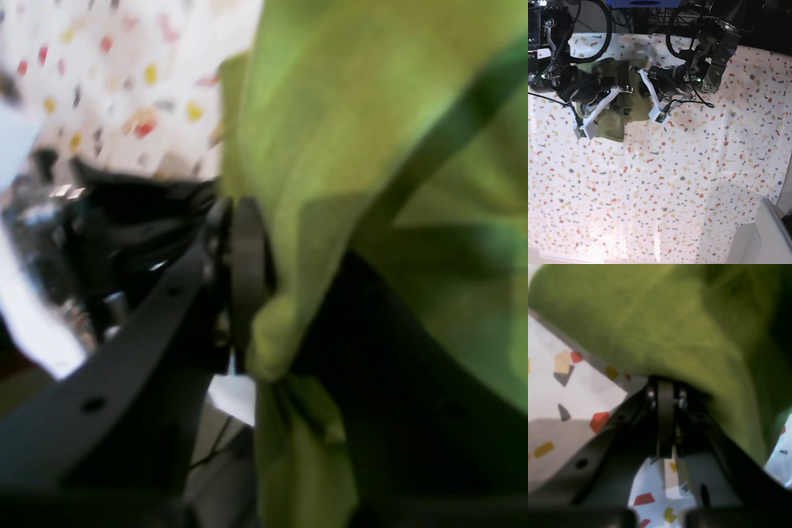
sensor-to-point at <227, 105> distance:
22.1 cm
the point at <150, 165> distance to camera:
25.6 cm
deeper of the point at <115, 25> and the point at <398, 334>:
The point at <115, 25>
sensor-to-point at <303, 264> distance:
9.7 cm
estimated depth of the point at <148, 41>:
23.8 cm
distance from the point at <398, 334> to the point at <303, 264>:
3.0 cm
depth at the point at <140, 78>:
24.5 cm
distance between the point at <140, 78> and the point at <227, 105>:
6.5 cm
